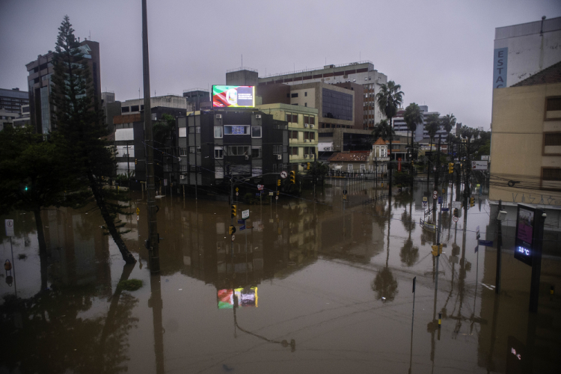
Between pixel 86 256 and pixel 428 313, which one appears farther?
pixel 86 256

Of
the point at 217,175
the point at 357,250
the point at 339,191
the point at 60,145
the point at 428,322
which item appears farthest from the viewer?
the point at 339,191

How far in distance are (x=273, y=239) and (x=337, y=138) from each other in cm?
5316

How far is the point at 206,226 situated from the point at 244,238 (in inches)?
224

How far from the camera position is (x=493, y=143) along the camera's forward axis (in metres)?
26.4

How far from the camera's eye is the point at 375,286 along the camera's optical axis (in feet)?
53.5

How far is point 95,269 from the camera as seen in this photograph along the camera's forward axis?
1858 centimetres

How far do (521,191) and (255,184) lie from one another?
2747 centimetres

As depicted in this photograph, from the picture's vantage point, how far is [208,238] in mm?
25359

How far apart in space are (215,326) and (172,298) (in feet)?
11.6

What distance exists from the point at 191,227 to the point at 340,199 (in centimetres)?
2196

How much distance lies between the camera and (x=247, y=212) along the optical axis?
2197 centimetres

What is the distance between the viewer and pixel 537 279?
1291 centimetres

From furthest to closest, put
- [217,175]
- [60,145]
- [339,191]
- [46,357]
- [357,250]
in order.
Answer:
[339,191] > [217,175] > [357,250] > [60,145] > [46,357]

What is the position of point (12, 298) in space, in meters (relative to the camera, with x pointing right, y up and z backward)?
(-11.69, -4.84, -14.75)

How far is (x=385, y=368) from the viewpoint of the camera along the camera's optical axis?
10.0 metres

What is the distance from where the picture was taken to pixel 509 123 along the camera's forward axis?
25.5 m

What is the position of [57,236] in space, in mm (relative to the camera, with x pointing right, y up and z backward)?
(-17177, -3840, -26125)

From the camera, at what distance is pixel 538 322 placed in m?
12.5

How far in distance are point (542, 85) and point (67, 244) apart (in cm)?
3516

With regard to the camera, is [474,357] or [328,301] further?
[328,301]

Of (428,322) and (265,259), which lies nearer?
(428,322)

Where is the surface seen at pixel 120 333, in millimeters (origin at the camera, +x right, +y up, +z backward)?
(-5670, -5192, -12016)
